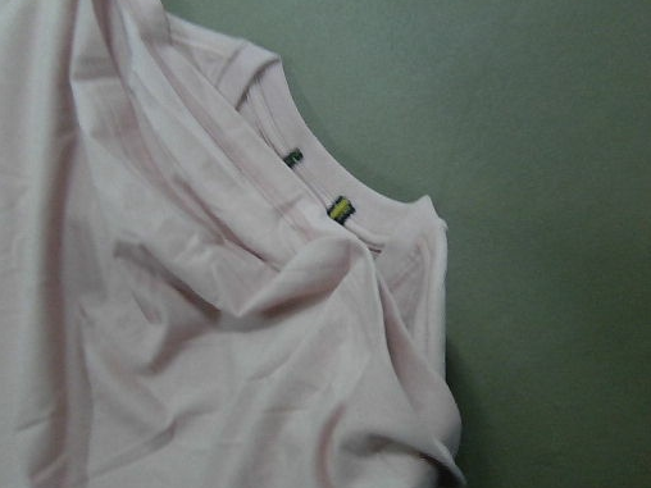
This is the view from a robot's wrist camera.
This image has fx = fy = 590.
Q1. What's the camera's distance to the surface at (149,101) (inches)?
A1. 12.9

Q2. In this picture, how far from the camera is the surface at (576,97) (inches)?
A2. 12.0

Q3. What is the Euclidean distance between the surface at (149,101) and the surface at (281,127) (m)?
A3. 0.073

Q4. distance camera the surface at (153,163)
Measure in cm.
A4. 32.3

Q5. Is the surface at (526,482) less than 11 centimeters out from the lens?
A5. No

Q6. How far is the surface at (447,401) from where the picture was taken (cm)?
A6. 22.4

